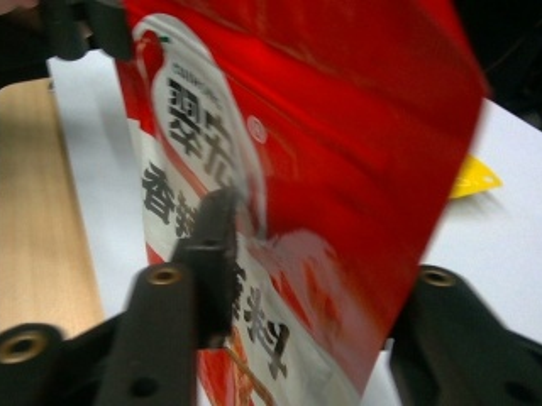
Input: When you look at this photo, can you tell me which of the two, the packet at pixel 324,127 or pixel 485,144, is positioned farther away from the camera that took it?
Output: Pixel 485,144.
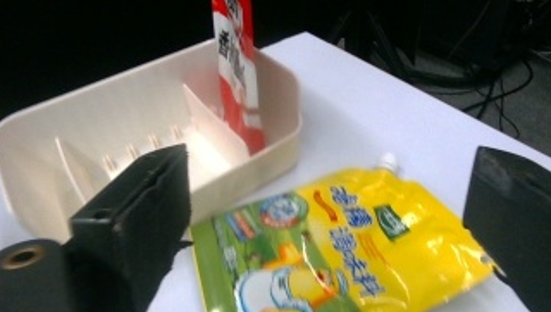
Input: When you look at this photo, can you tell me which of the two, the yellow pouch at pixel 331,269 or pixel 226,152, is positioned farther away from the camera that took it?
Output: Pixel 226,152.
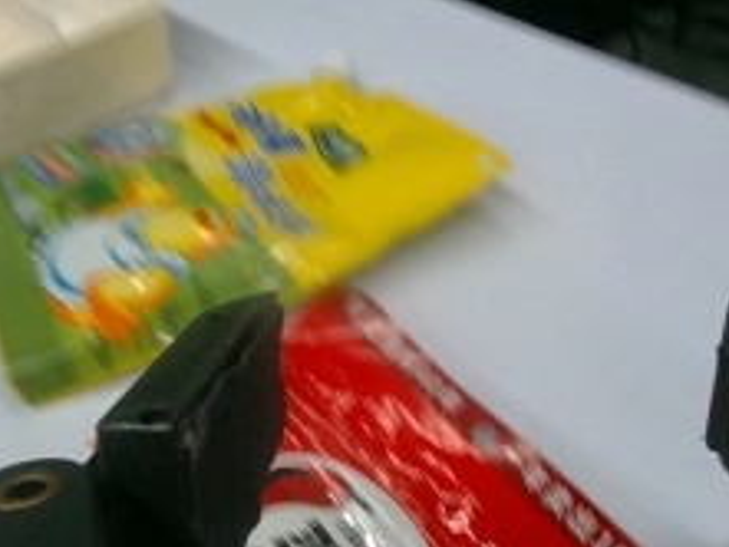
Input: When you look at this photo, can you tell me which of the two, pixel 252,439 or the yellow-green spout pouch at pixel 229,196, is positioned farther away from the camera that took it?
Output: The yellow-green spout pouch at pixel 229,196.
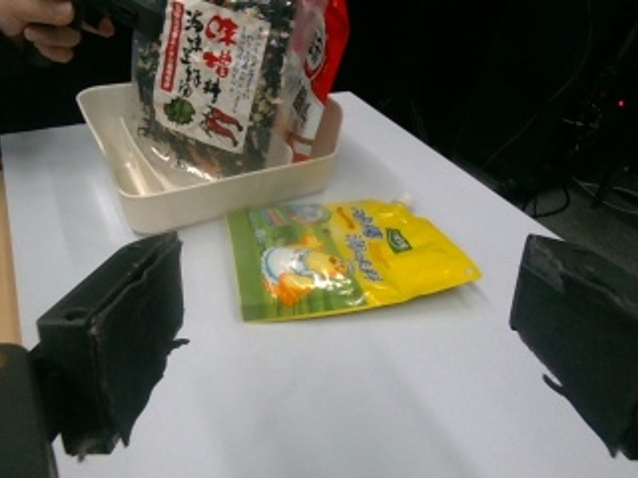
Input: When you look at this photo, can you tell me which of the two, pixel 619,251 or pixel 124,399, is positioned farther away from the camera that took it?
Output: Pixel 619,251.
